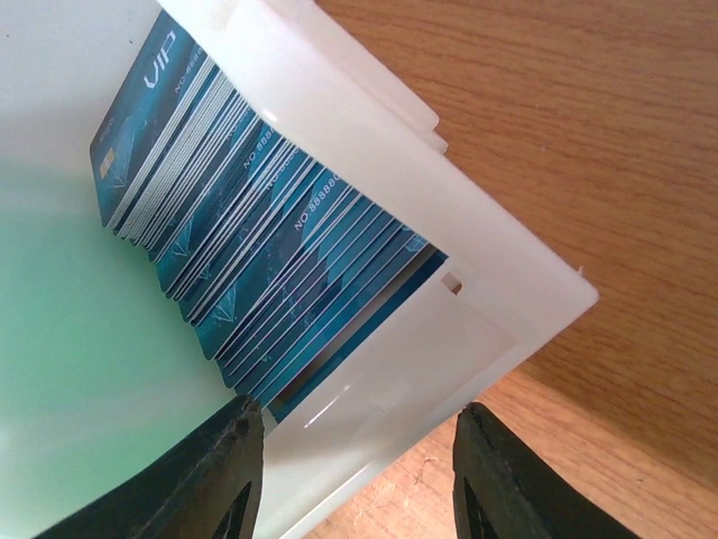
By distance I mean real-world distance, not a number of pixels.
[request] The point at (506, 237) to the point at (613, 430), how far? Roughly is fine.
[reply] 59 mm
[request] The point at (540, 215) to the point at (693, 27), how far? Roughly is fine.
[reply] 48 mm
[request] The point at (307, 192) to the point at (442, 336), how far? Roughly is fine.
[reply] 56 mm
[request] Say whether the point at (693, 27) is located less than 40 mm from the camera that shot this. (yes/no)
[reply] No
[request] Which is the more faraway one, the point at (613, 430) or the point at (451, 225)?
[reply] The point at (613, 430)
